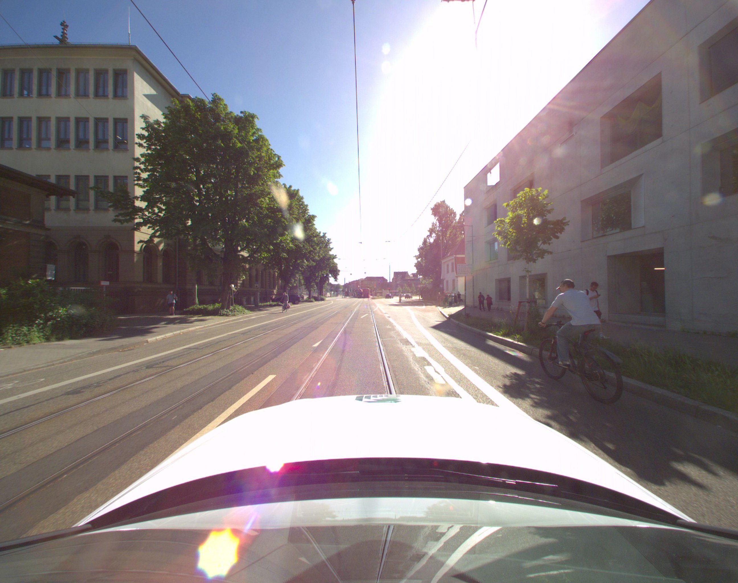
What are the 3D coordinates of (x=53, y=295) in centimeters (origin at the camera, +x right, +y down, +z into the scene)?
(-1150, 18, 991)

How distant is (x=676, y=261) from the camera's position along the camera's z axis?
32.6 ft

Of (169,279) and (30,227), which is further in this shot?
(169,279)

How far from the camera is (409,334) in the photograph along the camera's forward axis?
9.91m

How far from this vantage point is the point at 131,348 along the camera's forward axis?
371 inches

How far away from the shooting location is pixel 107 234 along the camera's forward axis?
2054cm

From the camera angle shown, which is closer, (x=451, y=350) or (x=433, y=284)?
(x=451, y=350)

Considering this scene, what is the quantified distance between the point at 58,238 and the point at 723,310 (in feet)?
120

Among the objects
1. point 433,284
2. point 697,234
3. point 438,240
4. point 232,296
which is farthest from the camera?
point 438,240

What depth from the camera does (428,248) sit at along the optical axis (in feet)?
230

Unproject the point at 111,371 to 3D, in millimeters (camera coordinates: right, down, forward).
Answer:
(-5558, 1706, 5847)

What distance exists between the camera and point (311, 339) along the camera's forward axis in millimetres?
9351

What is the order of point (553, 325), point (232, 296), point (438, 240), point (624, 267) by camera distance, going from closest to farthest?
point (553, 325)
point (624, 267)
point (232, 296)
point (438, 240)

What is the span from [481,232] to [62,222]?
34.3 meters

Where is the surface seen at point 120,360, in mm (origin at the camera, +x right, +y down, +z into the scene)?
(-6539, 1798, 7129)

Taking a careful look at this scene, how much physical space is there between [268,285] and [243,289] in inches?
353

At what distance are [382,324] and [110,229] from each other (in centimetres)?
2189

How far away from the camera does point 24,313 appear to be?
9.09 metres

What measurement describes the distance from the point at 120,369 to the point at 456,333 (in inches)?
393

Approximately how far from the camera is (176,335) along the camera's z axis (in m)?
11.9

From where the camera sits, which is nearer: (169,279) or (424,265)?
(169,279)

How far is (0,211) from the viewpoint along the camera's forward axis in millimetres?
13071

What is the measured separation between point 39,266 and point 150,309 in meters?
7.63
